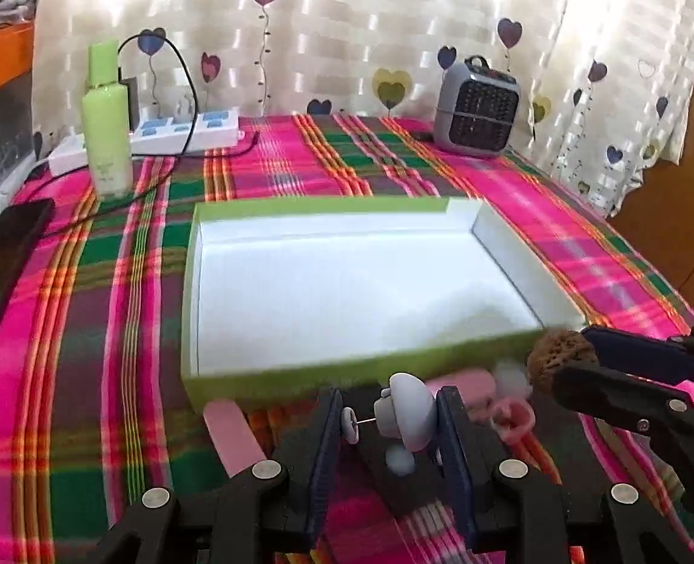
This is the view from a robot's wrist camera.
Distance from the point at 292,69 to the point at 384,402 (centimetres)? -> 54.8 centimetres
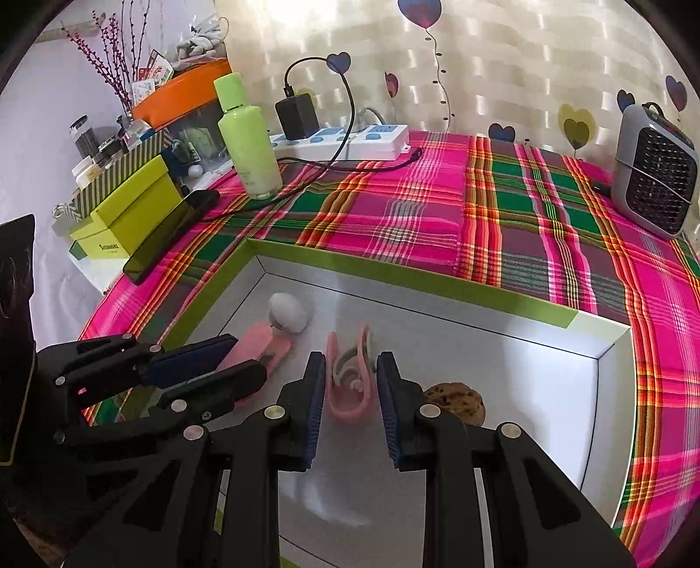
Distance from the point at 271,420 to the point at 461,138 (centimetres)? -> 40.3 centimetres
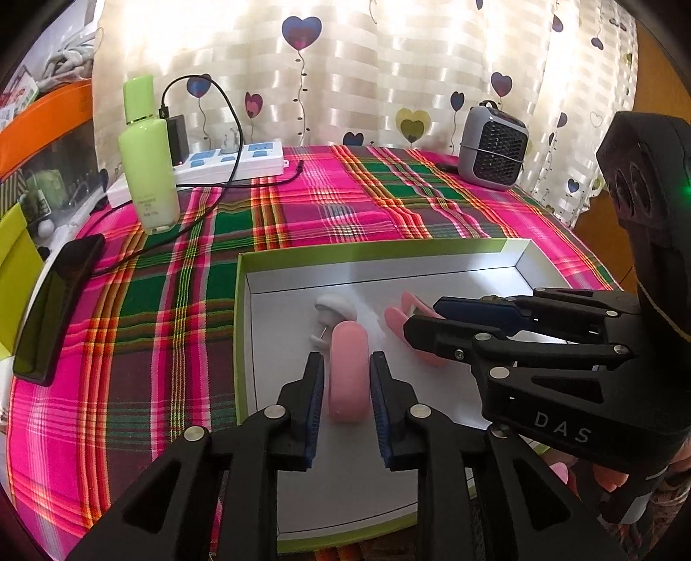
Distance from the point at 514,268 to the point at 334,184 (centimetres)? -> 21.7 centimetres
